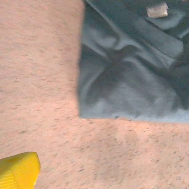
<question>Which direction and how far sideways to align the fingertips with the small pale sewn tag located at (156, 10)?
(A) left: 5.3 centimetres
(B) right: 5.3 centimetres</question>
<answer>B</answer>
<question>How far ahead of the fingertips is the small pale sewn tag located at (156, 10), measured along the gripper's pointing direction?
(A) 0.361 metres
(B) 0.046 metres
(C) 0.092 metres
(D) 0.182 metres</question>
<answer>D</answer>
